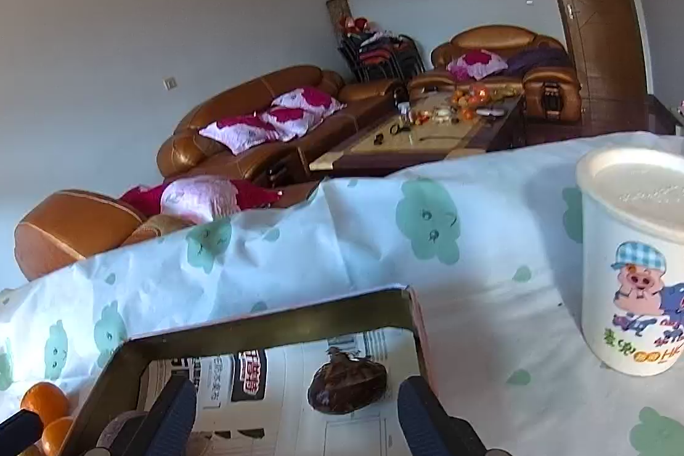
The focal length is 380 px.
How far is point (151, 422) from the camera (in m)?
0.09
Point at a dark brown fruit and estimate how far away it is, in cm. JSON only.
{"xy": [347, 383], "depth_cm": 19.0}
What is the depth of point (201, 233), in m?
0.32
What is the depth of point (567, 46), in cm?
249.0
